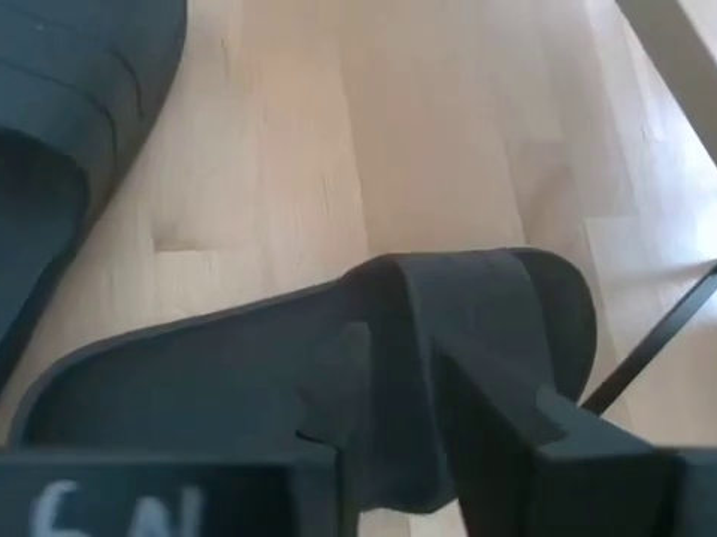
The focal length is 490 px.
Looking at this photo, what's the depth of pixel (545, 484)? Report lengths in metres.
=> approx. 0.062 m
How much distance separates the camera from pixel (553, 88)? Report lengths in metres.
=> approx. 0.292 m
Tell me how far it is between pixel (545, 484) and pixel (142, 146). Report lengths in metres.
=> approx. 0.195 m
From pixel (528, 504), how far is pixel (253, 325)? Report lengths in metres.
=> approx. 0.139 m
Of pixel (199, 416) and pixel (142, 146), which has the smaller depth?
=> pixel (199, 416)
how far away is pixel (643, 111) from pixel (199, 416)
Report lengths in metres.
=> approx. 0.324 m
Pixel (643, 111): less than 0.25 m from camera? Yes or no?
=> no
